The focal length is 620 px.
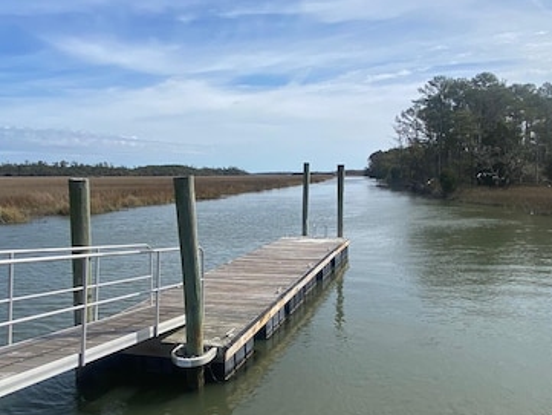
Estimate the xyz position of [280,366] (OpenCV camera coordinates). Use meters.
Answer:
(0.06, 2.20, 8.52)

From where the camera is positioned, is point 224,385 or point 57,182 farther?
point 57,182

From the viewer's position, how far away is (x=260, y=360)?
8.77 metres

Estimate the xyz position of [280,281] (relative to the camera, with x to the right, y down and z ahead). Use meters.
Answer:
(0.08, 1.35, 11.32)

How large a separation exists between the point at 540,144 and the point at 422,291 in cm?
4582

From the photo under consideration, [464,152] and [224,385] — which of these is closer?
[224,385]

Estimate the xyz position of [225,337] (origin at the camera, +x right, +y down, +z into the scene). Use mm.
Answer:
(-621, 1606, 7609)

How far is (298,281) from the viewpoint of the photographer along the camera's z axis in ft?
37.5

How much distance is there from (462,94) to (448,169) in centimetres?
1168

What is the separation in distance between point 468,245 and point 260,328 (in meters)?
14.0

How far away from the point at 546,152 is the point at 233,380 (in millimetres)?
52682

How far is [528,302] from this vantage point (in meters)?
12.3

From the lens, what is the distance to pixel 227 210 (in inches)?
1549

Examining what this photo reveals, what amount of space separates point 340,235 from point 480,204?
24.0m

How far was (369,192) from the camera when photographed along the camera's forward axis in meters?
70.3

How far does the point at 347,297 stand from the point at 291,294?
9.29 ft

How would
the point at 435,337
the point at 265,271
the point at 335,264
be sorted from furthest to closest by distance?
the point at 335,264
the point at 265,271
the point at 435,337

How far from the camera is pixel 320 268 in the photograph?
1353 cm

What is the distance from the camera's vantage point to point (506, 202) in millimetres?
38223

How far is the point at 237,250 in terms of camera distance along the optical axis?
1955cm

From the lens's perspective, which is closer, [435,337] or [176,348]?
[176,348]

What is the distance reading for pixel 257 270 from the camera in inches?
493

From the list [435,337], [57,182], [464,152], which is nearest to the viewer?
[435,337]
